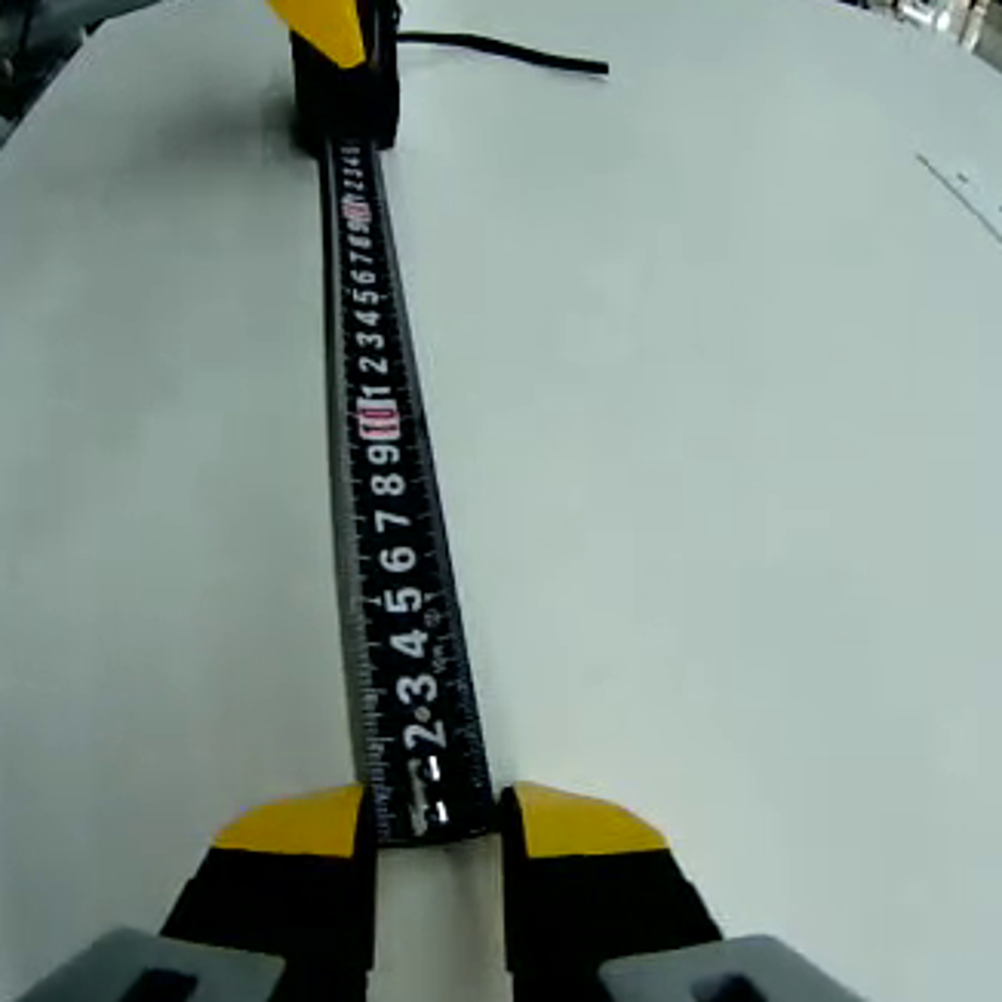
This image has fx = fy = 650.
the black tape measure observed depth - 5.0 inches
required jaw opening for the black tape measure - 1.0 inches
